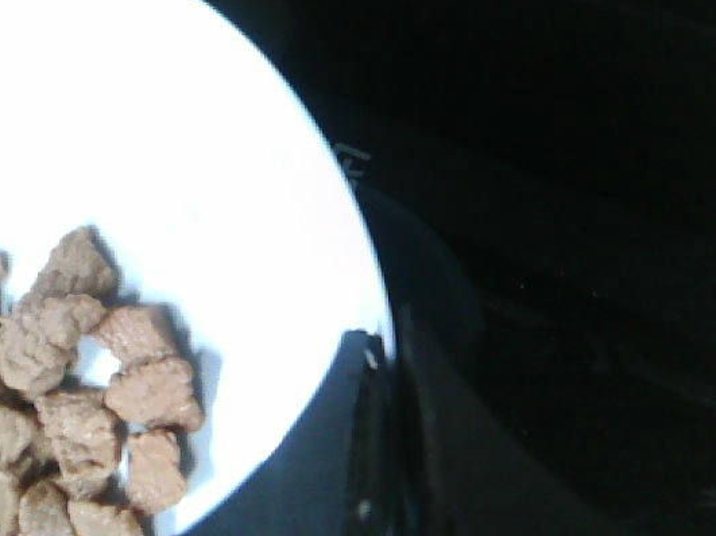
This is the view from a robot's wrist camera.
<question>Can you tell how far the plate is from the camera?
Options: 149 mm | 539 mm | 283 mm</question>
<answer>149 mm</answer>
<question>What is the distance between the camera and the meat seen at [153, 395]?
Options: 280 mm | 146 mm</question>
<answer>146 mm</answer>
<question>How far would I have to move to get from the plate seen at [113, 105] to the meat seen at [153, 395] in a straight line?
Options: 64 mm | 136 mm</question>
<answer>64 mm</answer>
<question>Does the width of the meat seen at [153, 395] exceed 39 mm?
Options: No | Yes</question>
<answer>No</answer>
